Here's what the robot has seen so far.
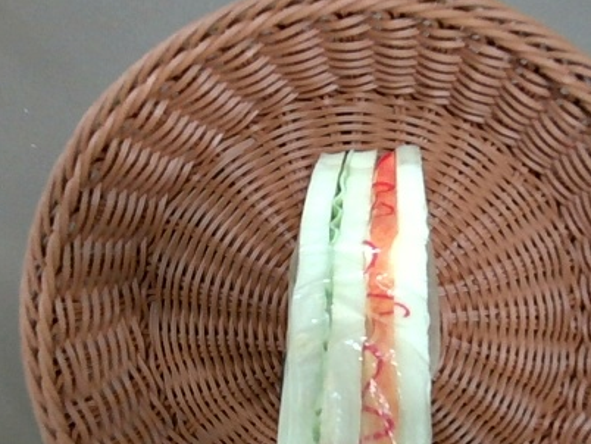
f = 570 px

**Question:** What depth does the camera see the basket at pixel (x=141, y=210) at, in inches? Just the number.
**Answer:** 10.9

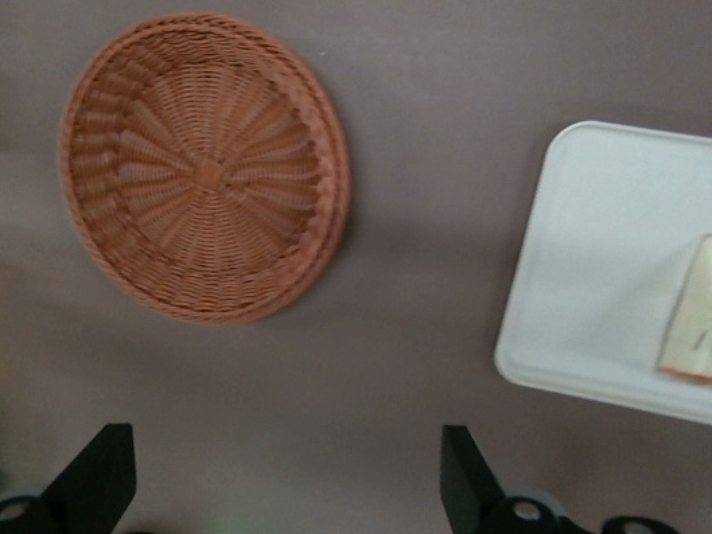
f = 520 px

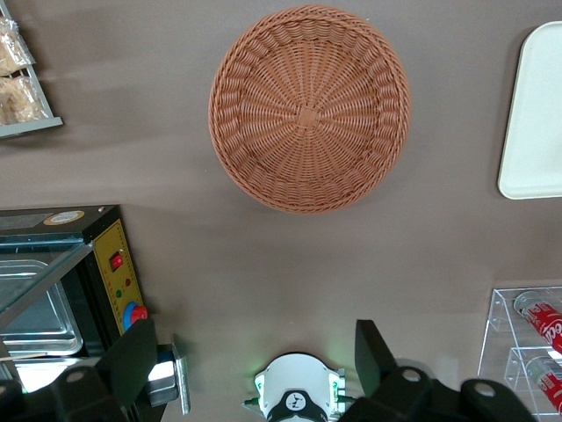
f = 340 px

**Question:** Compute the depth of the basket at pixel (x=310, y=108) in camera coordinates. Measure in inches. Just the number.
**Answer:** 21.0

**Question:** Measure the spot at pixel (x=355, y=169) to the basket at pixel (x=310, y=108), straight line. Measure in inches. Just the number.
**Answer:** 4.7

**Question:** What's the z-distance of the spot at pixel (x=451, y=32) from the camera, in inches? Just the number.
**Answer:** 19.6

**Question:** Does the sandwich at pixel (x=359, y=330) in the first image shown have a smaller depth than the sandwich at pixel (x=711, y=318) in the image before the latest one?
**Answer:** Yes.

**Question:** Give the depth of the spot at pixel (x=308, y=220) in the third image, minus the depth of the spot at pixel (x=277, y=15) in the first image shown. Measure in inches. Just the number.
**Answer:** 15.2

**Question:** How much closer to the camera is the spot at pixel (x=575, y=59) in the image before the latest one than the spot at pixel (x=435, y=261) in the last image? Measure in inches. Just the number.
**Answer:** 6.8

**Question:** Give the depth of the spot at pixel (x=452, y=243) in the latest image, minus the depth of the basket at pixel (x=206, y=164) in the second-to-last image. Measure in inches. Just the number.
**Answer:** 4.4

